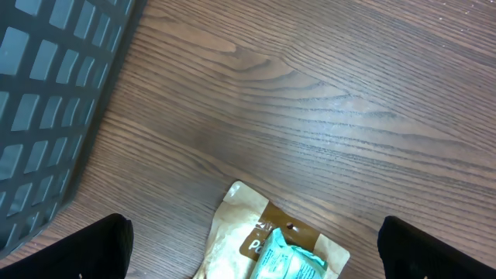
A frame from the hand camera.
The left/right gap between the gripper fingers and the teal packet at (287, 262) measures 4 cm to the right.
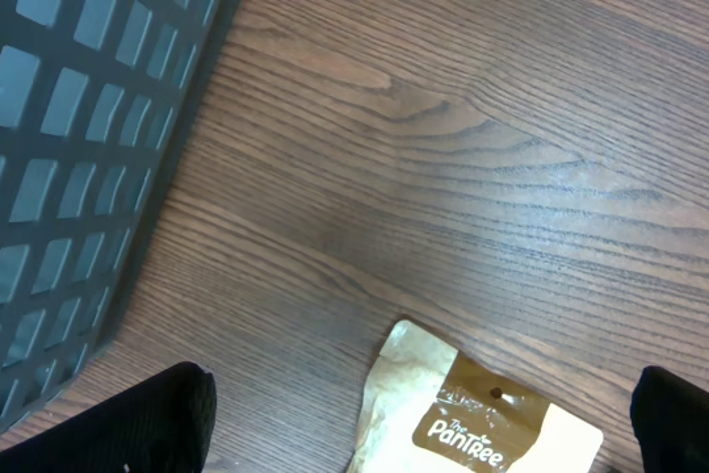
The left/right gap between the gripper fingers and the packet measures 2 cm to the right.
